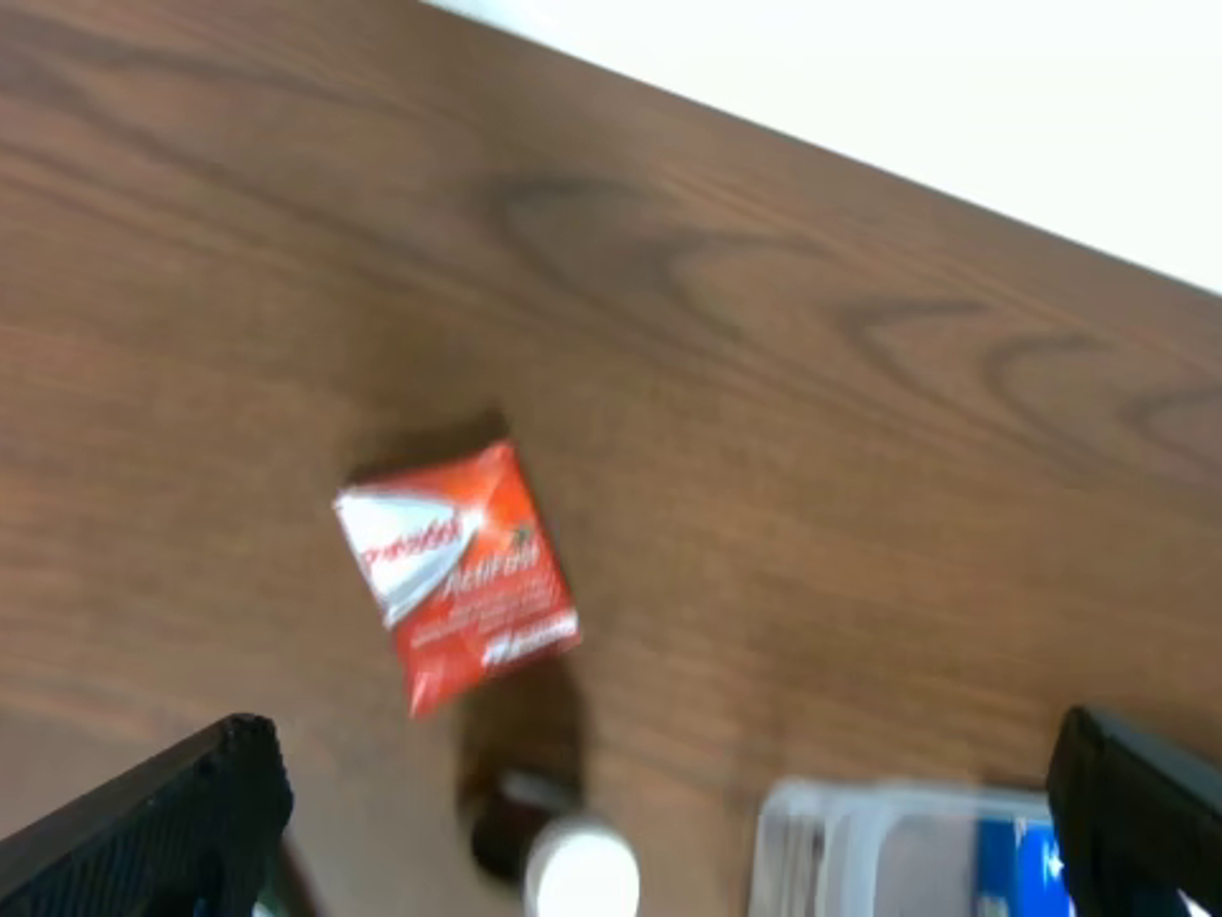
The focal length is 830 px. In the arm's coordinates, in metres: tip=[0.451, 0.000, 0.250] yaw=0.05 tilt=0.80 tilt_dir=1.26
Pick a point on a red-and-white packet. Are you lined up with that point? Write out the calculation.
Red-and-white packet: at (441, 523)
Going straight down, the gripper lands at: (430, 713)
Gap right in the image ~ -0.002 m
Gap up in the image ~ 0.069 m
Image right, in the arm's axes = (cos(yaw), sin(yaw)) = (cos(0.05), sin(0.05)) = (0.999, 0.050)
Image up, in the arm's axes = (-sin(yaw), cos(yaw)) = (-0.050, 0.999)
Move = gap right * image right + gap up * image up = -0.002 * (0.999, 0.050) + 0.069 * (-0.050, 0.999) = (-0.005, 0.069) m
Target = tip + move = (0.451, 0.000) + (-0.005, 0.069) = (0.446, 0.069) m
Distance to move = sqrt((-0.005)**2 + 0.069**2) = 0.069 m
Lined up (within 0.02 m)? 0.069 >= 0.02, so no
